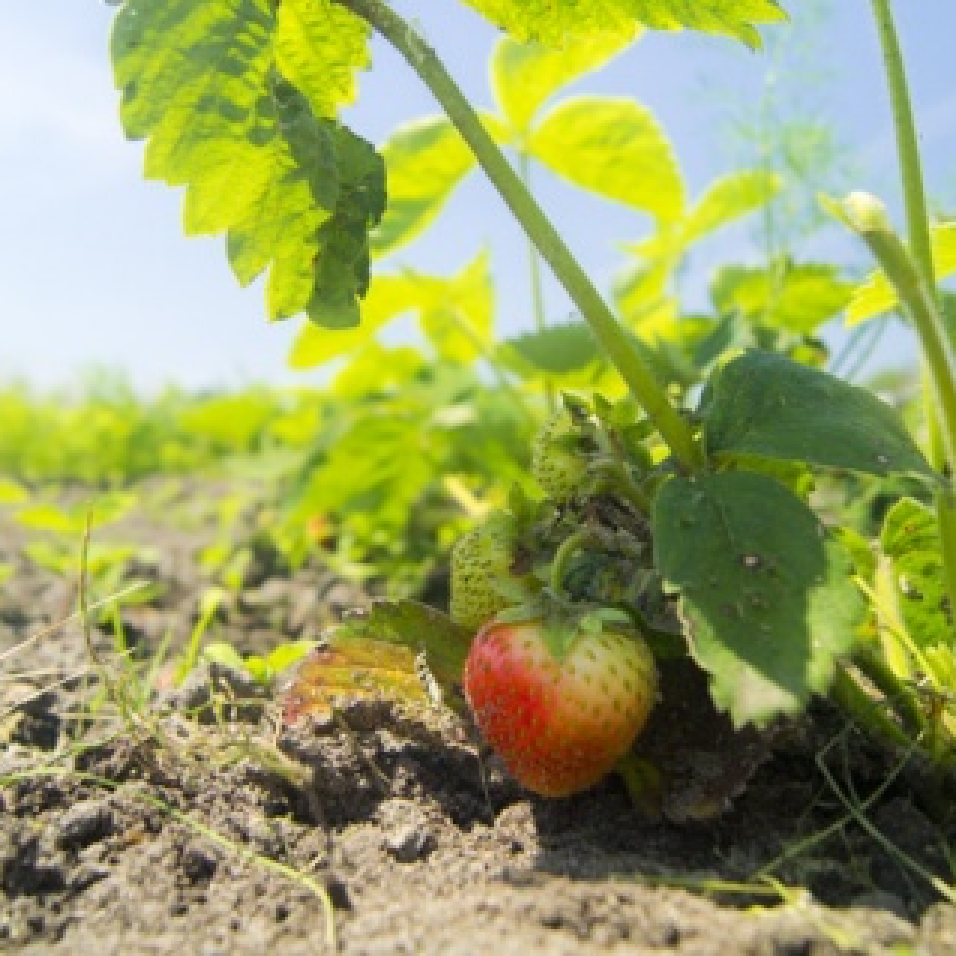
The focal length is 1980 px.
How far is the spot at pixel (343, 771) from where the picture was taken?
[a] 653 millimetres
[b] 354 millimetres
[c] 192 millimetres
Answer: b
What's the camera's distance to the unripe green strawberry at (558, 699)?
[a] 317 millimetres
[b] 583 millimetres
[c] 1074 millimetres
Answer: a
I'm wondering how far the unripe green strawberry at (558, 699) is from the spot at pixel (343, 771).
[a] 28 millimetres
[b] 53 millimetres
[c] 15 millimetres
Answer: b
